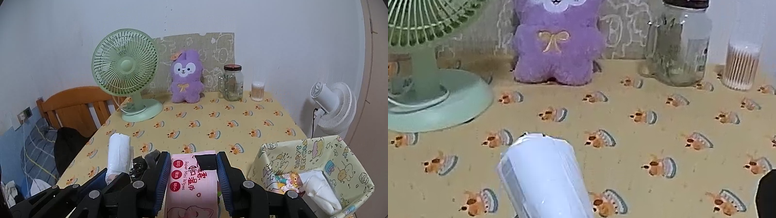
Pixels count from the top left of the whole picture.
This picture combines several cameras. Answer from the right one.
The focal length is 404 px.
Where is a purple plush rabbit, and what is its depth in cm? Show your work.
Location: (557, 23)
Edges: (516, 14), (599, 14)
Span in the image = 599 − 516 = 83 px
Real span ≈ 12.6 cm
Distance = focal length × real span ÷ span in the image = 404 × 12.6 ÷ 83 = 61.3 cm
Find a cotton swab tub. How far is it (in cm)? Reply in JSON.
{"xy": [743, 65], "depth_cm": 60.4}
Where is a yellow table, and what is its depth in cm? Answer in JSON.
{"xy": [639, 132], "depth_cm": 48.6}
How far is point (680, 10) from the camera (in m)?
0.559
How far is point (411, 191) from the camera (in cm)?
37.8
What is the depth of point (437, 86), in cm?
52.3
